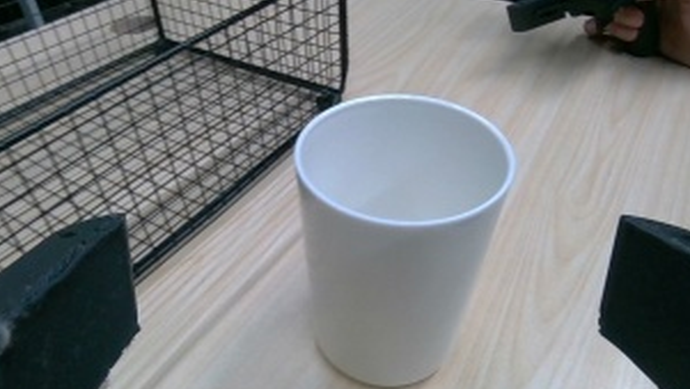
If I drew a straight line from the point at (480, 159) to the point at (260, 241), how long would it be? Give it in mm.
137mm
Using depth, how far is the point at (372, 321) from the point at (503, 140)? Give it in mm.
77mm
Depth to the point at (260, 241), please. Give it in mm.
274mm
